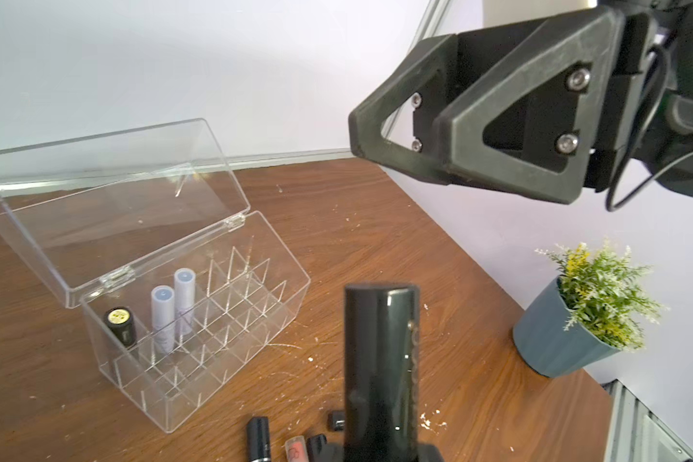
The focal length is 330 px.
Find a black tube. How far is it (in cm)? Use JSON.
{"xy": [121, 325], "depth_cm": 25.4}
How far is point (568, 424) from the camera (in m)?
0.50
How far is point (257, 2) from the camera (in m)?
0.44
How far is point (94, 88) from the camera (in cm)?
38.9
